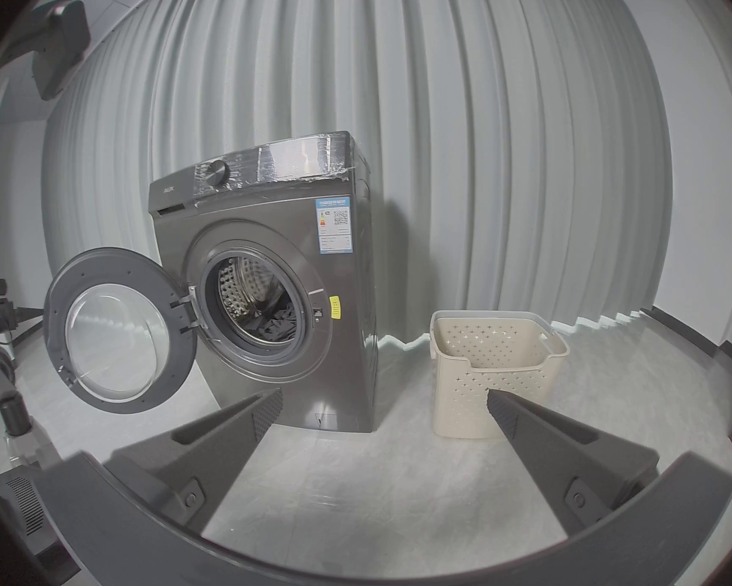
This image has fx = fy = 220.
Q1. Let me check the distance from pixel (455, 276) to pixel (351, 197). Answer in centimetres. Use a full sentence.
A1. The Euclidean distance from pixel (455, 276) to pixel (351, 197) measures 76.2 cm.

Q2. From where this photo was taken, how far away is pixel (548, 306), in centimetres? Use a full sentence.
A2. From the lens, pixel (548, 306) is about 99.4 cm away.

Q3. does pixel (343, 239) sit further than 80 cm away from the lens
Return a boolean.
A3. False

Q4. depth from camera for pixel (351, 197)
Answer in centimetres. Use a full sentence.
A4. Looking through the camera, pixel (351, 197) is about 40.0 cm away.

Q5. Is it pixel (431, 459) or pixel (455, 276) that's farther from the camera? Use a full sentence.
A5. Out of pixel (431, 459) and pixel (455, 276), the one further from the camera is pixel (455, 276).

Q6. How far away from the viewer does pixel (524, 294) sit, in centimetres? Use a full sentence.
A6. By my estimate, pixel (524, 294) is 98.3 cm from the camera.

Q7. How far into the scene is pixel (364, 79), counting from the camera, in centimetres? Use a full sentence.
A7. Along the camera's viewing axis, pixel (364, 79) is 67.4 cm out.

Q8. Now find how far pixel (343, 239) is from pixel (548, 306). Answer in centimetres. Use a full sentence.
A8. The Euclidean distance from pixel (548, 306) to pixel (343, 239) measures 120.7 cm.

